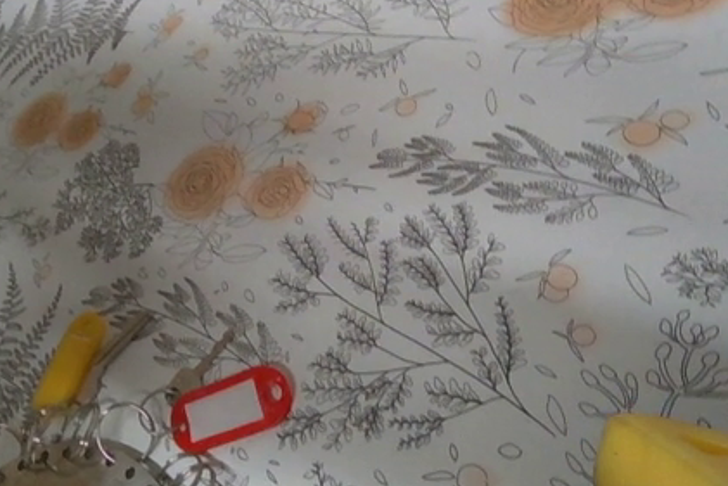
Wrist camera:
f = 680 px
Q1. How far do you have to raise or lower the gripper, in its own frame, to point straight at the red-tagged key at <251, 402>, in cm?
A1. 9.7 centimetres down

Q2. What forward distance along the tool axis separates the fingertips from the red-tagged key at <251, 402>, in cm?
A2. about 11.8 centimetres

